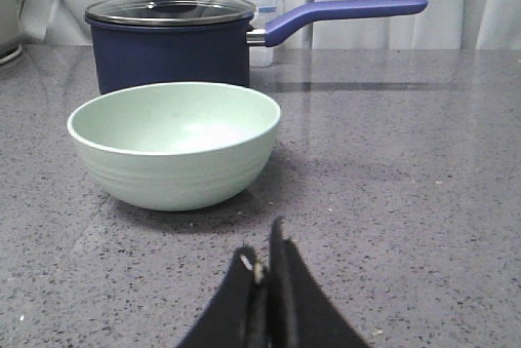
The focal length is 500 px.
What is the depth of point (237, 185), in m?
0.30
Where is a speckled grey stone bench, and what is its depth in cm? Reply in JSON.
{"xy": [446, 178], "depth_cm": 36.4}
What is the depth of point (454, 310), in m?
0.24
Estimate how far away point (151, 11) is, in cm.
46.1
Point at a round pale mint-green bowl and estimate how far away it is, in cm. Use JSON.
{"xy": [173, 143], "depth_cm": 38.7}
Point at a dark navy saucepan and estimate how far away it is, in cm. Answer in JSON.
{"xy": [169, 45], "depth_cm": 44.8}
